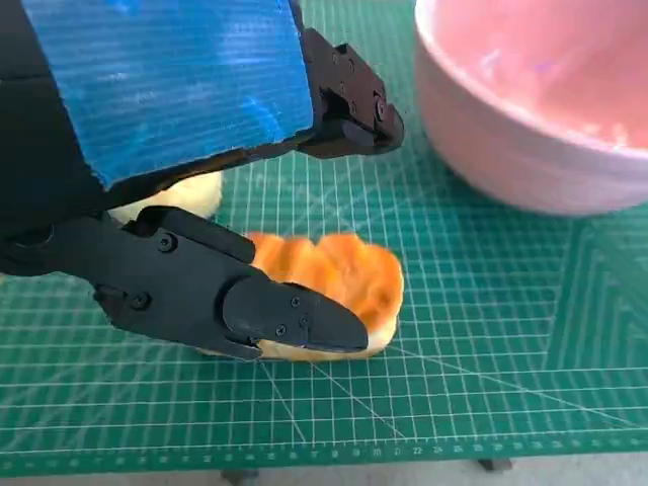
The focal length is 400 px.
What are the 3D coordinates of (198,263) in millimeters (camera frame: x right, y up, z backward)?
(-28, -4, -89)

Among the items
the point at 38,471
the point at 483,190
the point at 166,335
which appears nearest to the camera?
the point at 166,335

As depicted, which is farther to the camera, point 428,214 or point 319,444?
point 428,214

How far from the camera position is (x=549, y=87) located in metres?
0.296

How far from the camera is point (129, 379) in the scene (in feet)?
0.635

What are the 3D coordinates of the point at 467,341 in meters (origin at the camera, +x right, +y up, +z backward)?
(0.078, -0.052, -0.215)

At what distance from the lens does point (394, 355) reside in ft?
0.682

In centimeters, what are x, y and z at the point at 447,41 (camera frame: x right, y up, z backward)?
(7.9, 13.0, -25.0)

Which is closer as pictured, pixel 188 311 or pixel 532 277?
pixel 188 311

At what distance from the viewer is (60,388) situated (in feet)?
0.621

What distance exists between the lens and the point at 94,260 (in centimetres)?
7.3

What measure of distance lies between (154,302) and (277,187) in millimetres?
193

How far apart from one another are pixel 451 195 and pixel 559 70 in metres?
0.131

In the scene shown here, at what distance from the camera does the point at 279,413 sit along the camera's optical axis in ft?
0.621

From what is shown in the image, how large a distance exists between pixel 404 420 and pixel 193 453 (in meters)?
0.099

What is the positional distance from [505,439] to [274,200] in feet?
0.609

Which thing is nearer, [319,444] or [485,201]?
[319,444]

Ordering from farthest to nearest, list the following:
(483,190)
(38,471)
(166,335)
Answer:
1. (483,190)
2. (38,471)
3. (166,335)

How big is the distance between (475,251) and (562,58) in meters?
0.167

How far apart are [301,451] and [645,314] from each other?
212mm

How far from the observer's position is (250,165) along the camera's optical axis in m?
0.278

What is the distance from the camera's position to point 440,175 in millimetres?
282

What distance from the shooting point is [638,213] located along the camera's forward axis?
0.274m
